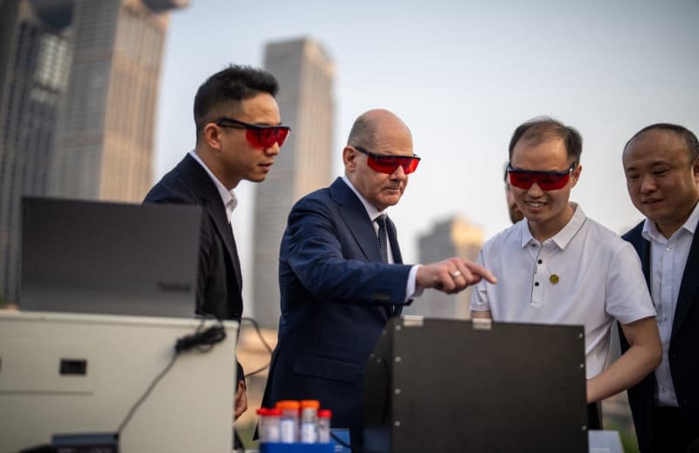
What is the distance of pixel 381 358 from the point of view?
250 cm

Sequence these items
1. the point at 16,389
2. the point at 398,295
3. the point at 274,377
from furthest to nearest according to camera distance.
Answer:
the point at 274,377 → the point at 398,295 → the point at 16,389

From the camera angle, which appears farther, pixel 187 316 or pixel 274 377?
pixel 274 377

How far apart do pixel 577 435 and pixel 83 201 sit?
6.15 ft

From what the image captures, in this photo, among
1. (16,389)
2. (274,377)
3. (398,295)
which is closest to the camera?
(16,389)

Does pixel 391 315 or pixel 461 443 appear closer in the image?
pixel 461 443

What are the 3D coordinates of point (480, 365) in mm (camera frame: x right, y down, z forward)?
(450, 477, 2414)

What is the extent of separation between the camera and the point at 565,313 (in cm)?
328

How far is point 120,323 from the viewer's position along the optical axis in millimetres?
2281

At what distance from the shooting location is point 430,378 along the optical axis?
7.76 feet

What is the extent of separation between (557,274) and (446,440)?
134 cm

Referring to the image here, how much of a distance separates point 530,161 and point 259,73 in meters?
1.54

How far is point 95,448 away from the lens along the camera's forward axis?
213cm

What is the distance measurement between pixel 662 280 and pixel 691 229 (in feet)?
1.10

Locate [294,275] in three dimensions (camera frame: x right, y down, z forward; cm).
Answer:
(-27, 24, 350)

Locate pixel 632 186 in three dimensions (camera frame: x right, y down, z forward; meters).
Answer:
(1.65, -0.23, 4.11)

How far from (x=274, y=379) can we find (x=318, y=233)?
2.56 ft

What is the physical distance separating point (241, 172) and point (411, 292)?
1.30 meters

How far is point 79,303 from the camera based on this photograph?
2.32 m

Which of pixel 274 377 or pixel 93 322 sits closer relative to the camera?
pixel 93 322

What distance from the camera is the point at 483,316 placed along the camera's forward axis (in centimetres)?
366

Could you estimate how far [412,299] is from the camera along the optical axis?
2896 millimetres

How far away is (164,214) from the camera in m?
2.36
